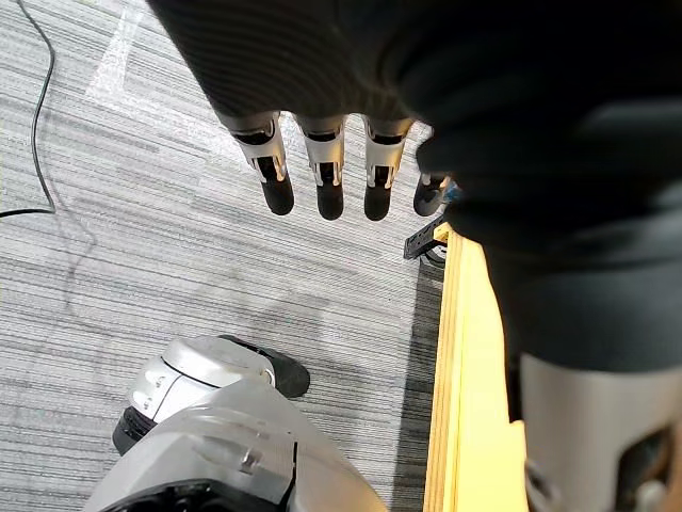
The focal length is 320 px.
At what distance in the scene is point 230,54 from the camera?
0.229 feet

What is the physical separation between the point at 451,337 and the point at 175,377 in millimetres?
394

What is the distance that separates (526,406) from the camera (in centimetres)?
6.3

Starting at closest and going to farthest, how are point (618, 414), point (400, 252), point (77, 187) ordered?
point (618, 414) → point (77, 187) → point (400, 252)

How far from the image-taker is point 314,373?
60.3 centimetres

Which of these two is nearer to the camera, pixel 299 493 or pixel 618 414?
pixel 618 414

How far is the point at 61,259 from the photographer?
50.4 cm

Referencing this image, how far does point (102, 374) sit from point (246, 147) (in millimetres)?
534

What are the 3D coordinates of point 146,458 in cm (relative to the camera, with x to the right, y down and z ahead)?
(-7.6, 7.1, 12.1)

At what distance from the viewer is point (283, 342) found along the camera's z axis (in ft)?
1.953

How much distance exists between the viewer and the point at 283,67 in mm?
72

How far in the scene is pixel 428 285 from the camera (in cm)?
74.3

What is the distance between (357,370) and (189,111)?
604 mm

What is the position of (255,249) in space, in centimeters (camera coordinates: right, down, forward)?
(-18.3, -3.6, 61.5)

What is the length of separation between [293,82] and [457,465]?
1.671 feet

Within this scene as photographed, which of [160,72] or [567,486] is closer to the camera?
[567,486]

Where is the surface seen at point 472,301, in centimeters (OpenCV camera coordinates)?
(19.6, 5.3, 51.7)

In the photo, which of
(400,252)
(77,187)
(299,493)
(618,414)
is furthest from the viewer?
(400,252)

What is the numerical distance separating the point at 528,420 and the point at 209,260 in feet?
1.947

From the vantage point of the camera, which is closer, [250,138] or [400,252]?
[250,138]

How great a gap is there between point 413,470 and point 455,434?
0.236 m

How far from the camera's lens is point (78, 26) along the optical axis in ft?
1.931

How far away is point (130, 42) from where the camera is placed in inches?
24.22
